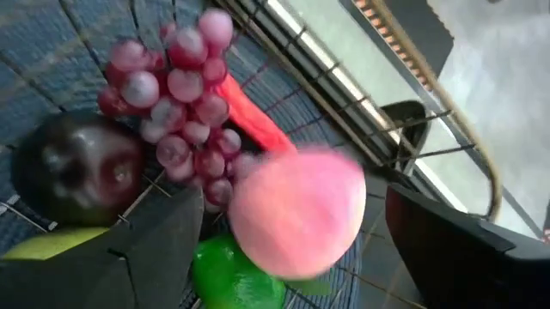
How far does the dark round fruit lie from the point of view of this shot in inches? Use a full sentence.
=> The distance from the camera to the dark round fruit is 5.0 inches.
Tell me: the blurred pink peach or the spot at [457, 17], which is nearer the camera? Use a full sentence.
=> Between the blurred pink peach and the spot at [457, 17], the one that comes first in depth is the blurred pink peach.
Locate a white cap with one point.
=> I can't answer that: there isn't a white cap in the photo.
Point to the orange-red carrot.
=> [253, 120]
